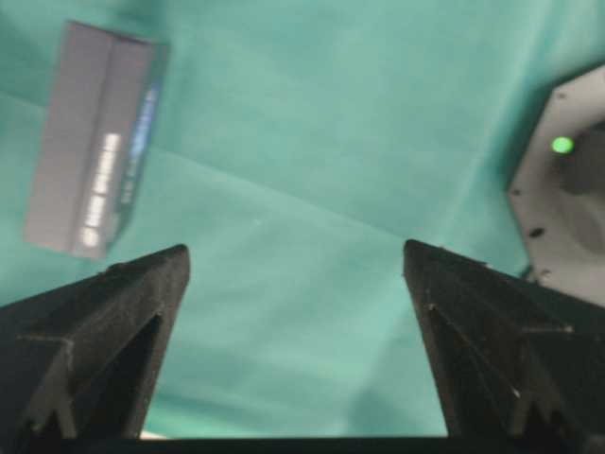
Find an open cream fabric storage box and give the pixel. There isn't an open cream fabric storage box in this view.
does point (147, 191) exceed 22 cm in distance from the camera Yes.
Compute the depth of the green light in camera coordinates. About 47 cm from the camera.
